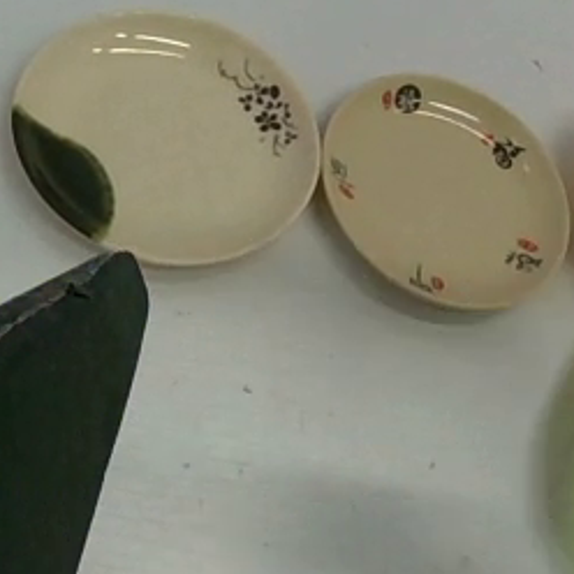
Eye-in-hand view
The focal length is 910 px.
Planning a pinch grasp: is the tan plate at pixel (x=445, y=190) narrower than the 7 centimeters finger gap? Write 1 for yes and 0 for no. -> 0
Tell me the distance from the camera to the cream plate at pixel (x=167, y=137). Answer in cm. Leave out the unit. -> 46.4
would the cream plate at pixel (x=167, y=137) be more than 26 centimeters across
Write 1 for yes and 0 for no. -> 0
